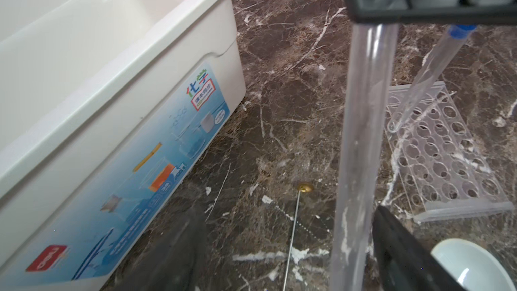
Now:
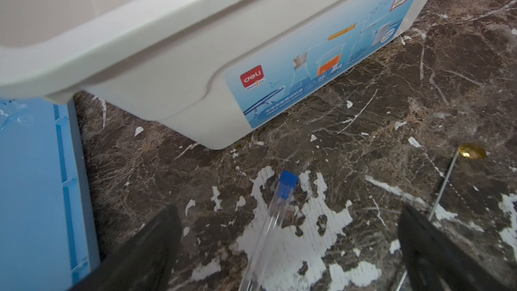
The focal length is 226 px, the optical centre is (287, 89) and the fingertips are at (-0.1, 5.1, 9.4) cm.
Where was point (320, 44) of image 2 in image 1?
[127, 180]
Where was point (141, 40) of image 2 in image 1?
out of view
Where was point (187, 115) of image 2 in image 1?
out of view
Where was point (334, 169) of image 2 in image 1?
[203, 266]
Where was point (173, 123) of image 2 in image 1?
out of view
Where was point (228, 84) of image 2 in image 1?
[13, 285]
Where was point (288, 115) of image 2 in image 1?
[151, 232]
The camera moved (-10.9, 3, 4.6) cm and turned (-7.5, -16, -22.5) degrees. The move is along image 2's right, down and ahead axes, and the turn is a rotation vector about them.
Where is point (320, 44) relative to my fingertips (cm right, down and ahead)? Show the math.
Same point in image 1: (127, 180)
Lens distortion: small
Without the rotation = (127, 180) rotated by (7.5, 16, 22.5) degrees = (197, 92)
Parallax in x = 197 - 320 = -123 px
Pixels from centre = 197 - 287 = -90 px
Depth = (focal length * move right - pixels from centre * move ahead) / parallax = (226 * (-10.9) - (-90) * 4.6) / (-123) = (-2463.4 - (-414)) / (-123) = -2049.4 / (-123) = 16.7 cm
Right of the camera: about 2.5 cm
Down from the camera: about -3.1 cm
Offset = (right, down, depth) - fingertips = (2.5, -3.1, 16.7) - (-0.1, 5.1, 9.4) = (2.6, -8.2, 7.3) cm
Would closing now pinch that exact spot? no
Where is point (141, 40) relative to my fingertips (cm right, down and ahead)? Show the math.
Same point in image 1: out of view, so can't triangulate
Depth: about 7.4 cm
Right of the camera = (x - centre x) * depth / focal length = (141 - 287) * 7.4 / 226 = -4.8 cm
Down from the camera = (y - centre y) * depth / focal length = (40 - 89) * 7.4 / 226 = -1.6 cm
Offset = (right, down, depth) - fingertips = (-4.8, -1.6, 7.4) - (-0.1, 5.1, 9.4) = (-4.7, -6.7, -2.0) cm
Would closing now pinch that exact spot? no
